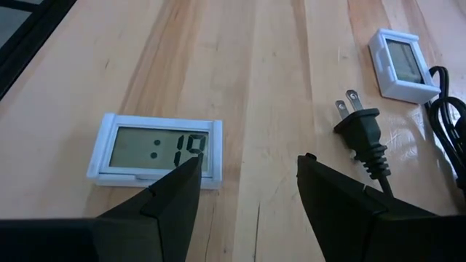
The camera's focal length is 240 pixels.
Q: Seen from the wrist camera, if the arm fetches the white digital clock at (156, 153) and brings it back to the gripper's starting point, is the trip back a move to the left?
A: no
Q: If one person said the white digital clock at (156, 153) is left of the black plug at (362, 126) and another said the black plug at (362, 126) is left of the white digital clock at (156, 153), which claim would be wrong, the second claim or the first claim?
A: the second claim
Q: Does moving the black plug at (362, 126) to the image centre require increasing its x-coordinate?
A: no
